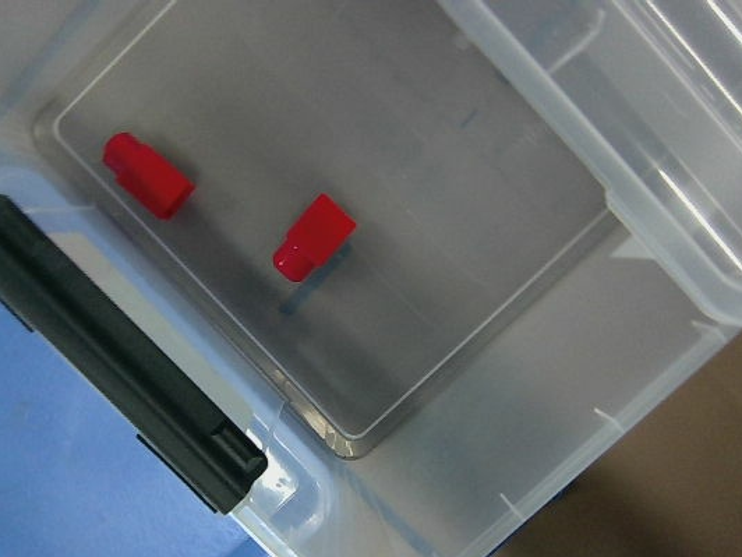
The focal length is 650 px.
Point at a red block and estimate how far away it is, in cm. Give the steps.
Pixel: (145, 173)
Edge pixels: (107, 141), (180, 204)
Span in pixels = √((180 − 107)² + (204 − 141)²) = 96 px
Real span ≈ 6.1 cm
Depth = focal length × real span / span in pixels = 650 × 6.1 / 96 = 41.3 cm
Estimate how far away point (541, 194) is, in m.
0.458
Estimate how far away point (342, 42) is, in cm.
44.1
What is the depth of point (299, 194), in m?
0.453
